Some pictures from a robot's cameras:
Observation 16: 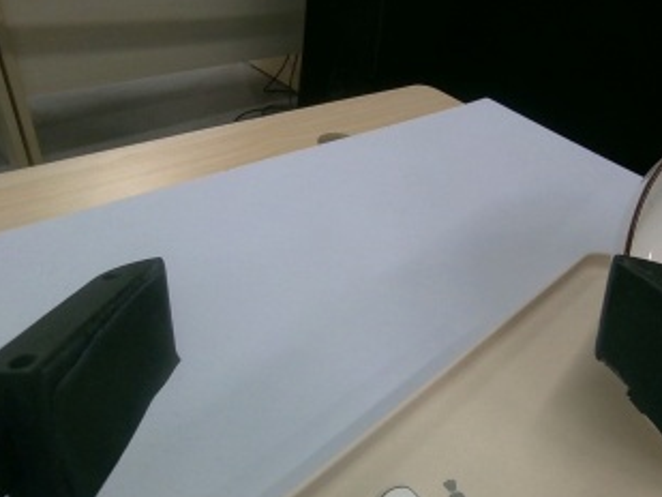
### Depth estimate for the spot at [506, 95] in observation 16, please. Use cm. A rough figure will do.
115 cm

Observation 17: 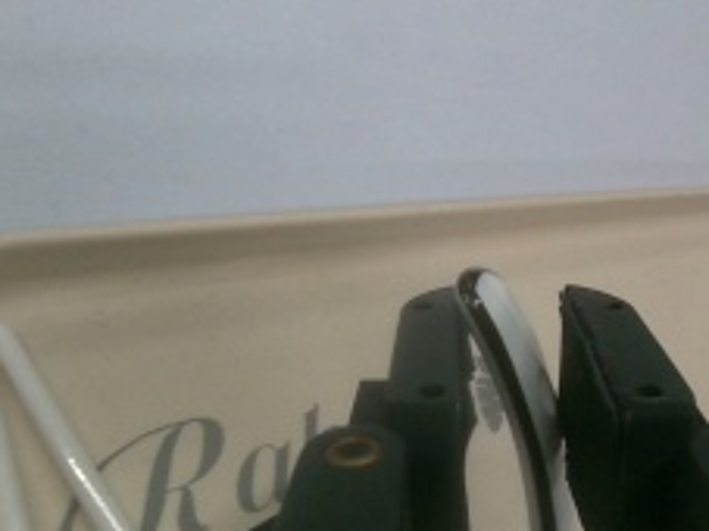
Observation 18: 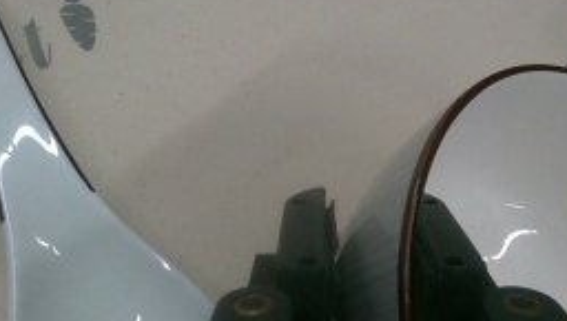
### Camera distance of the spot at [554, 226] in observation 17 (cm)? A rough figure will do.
21 cm

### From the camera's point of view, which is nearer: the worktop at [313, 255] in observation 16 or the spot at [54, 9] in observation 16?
the worktop at [313, 255] in observation 16

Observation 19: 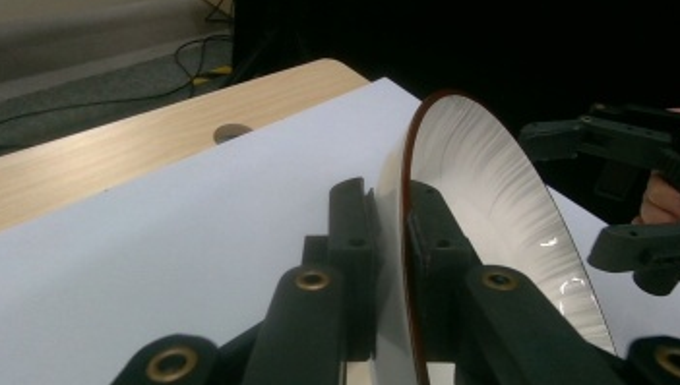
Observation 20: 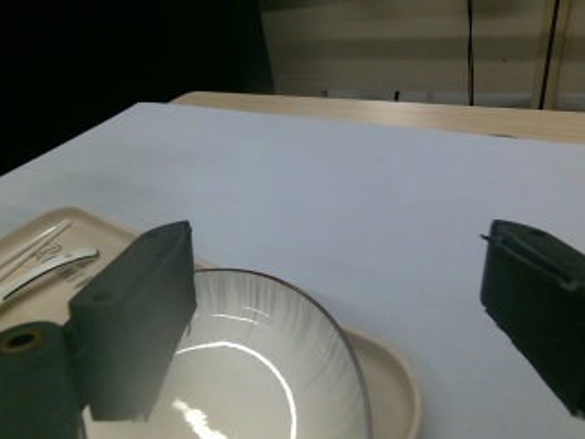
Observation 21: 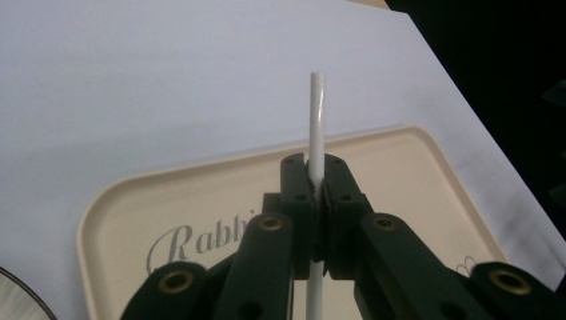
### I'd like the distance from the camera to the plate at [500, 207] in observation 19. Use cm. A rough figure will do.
20 cm

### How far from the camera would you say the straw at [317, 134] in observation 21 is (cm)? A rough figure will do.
10 cm

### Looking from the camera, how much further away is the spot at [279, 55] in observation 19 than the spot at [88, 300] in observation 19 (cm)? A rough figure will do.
126 cm

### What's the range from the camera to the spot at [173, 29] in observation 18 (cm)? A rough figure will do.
15 cm

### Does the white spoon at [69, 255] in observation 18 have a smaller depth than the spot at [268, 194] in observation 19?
yes

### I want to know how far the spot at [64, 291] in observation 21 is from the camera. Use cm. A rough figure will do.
15 cm

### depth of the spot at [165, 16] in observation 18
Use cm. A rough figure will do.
15 cm

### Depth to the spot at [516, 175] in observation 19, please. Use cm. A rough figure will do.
19 cm

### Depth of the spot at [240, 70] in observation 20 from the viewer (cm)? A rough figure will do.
126 cm

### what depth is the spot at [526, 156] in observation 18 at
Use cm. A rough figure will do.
11 cm

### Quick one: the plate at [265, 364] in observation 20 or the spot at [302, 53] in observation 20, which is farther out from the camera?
the spot at [302, 53] in observation 20

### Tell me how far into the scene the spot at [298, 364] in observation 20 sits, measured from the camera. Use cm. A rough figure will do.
20 cm

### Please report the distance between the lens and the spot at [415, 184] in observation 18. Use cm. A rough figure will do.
7 cm

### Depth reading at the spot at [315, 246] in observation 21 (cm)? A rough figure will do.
9 cm

